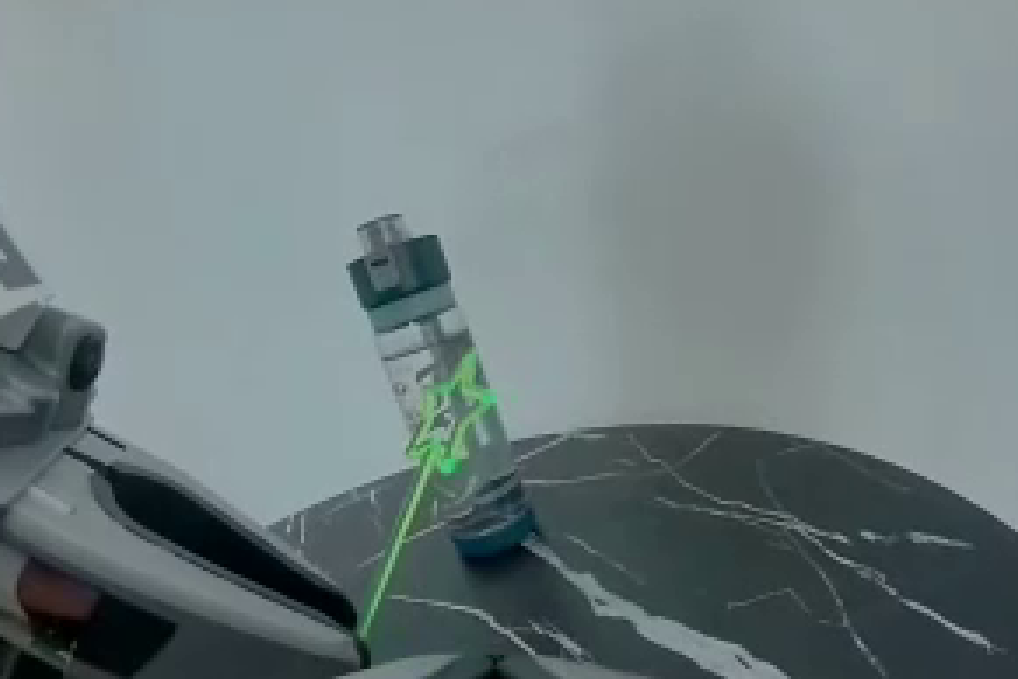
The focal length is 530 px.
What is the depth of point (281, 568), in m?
0.160
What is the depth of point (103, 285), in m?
1.021
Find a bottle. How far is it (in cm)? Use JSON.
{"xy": [428, 355], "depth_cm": 35.7}
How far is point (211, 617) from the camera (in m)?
0.110
